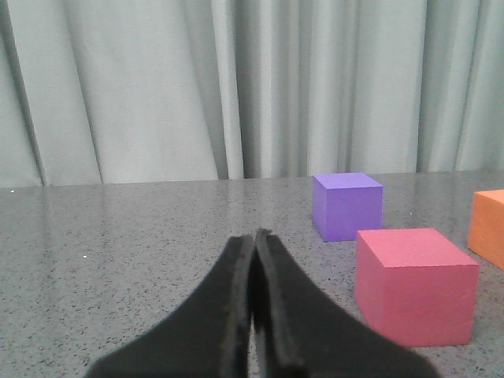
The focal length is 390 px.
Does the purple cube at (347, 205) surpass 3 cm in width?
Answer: yes
